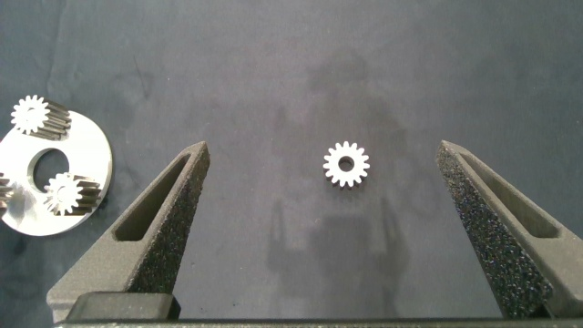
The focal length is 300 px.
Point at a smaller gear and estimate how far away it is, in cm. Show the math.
Position in the image: (74, 190)
Endpoints: (72, 175), (72, 214)
Size in the image = 214 - 175 = 39 px
True size ≈ 3.8 cm
Depth = focal length · true size / size in the image = 300 · 3.8 / 39 = 29.2 cm
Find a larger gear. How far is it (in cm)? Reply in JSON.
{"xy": [41, 119], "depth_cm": 30.0}
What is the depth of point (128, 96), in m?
0.34
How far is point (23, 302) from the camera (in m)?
0.31
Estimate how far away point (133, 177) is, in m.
0.32
